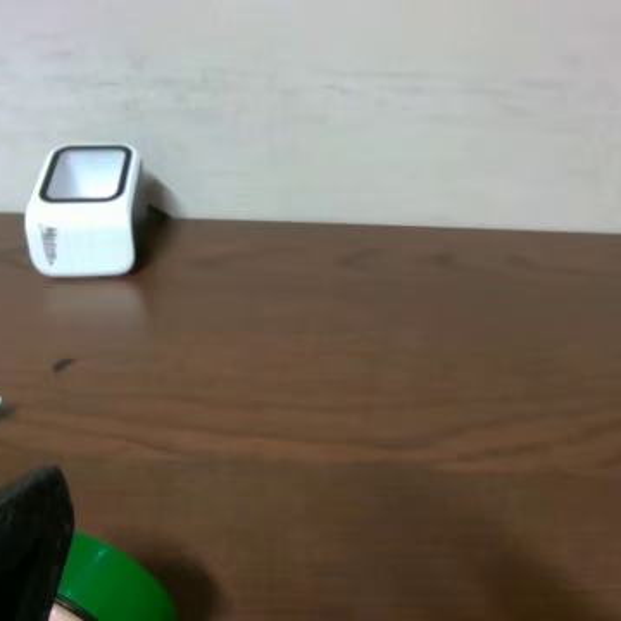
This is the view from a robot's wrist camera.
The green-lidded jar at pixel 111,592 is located one hundred thirty-eight millimetres from the end effector's fingertips.
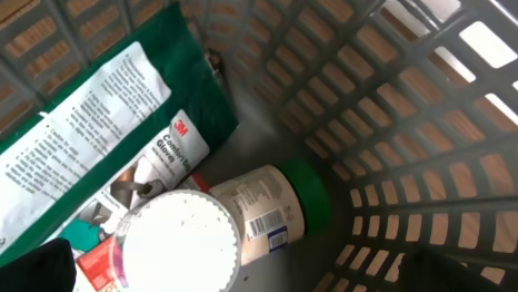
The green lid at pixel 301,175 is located two hundred four millimetres from the end effector's fingertips.
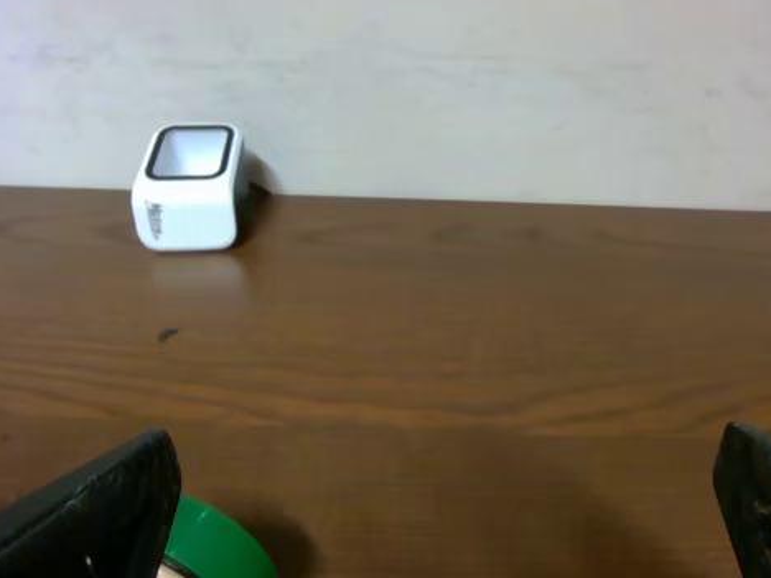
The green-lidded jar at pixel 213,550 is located one hundred thirty-eight millimetres from the end effector's fingertips.
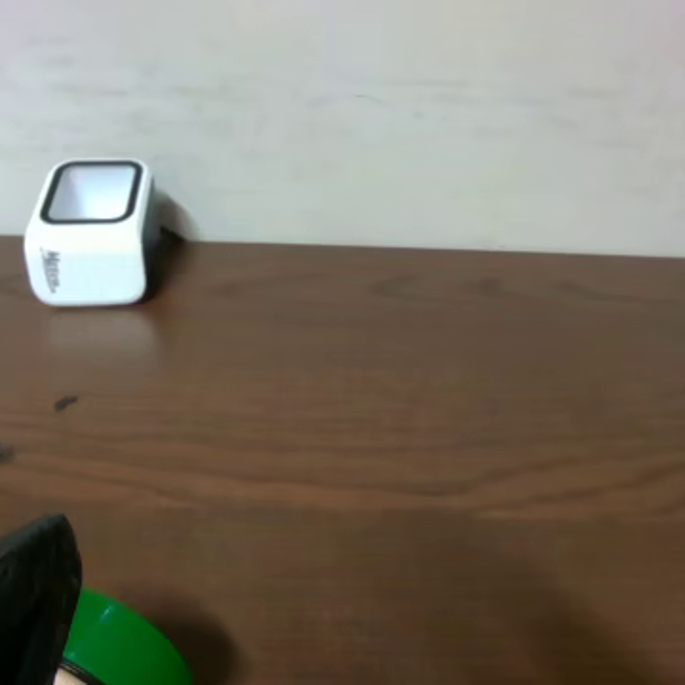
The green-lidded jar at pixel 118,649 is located one hundred thirty-nine millimetres from the end effector's fingertips.
